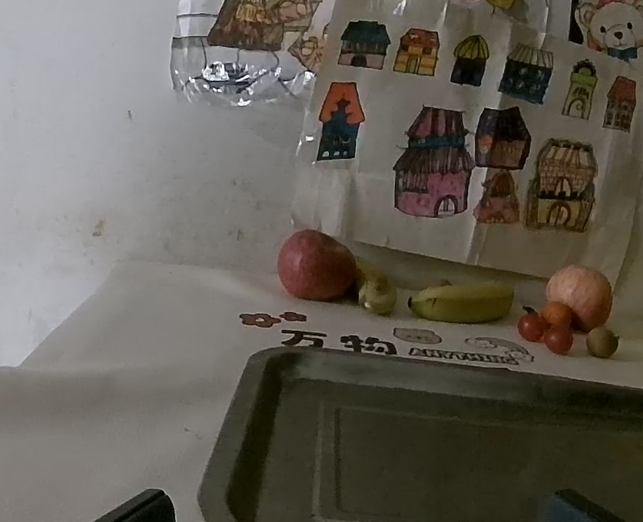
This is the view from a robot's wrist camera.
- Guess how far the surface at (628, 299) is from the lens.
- Seen from the camera, the surface at (628, 299) lies at a depth of 60.5 centimetres.
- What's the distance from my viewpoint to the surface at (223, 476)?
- Looking through the camera, the surface at (223, 476) is about 21.5 centimetres away.
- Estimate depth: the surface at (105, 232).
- The distance from the camera to the surface at (105, 232) is 58.2 centimetres.
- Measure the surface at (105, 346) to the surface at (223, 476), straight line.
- The real-world distance between the surface at (105, 346) and the surface at (223, 476) is approximately 18.8 centimetres.
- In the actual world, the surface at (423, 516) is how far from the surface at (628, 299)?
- The Euclidean distance from the surface at (423, 516) to the surface at (628, 299) measures 50.0 centimetres.
